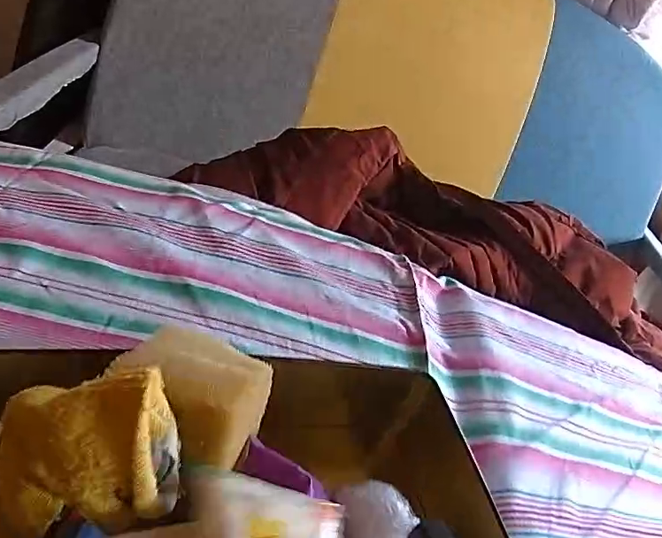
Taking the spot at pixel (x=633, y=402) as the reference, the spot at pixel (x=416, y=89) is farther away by 0.456 m.
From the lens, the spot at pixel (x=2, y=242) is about 0.338 m away.
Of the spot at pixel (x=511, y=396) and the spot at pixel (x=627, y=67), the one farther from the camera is the spot at pixel (x=627, y=67).
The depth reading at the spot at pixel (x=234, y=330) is 0.336 m.
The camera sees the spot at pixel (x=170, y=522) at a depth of 0.171 m.
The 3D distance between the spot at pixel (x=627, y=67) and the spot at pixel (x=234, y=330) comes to 1.005 m.
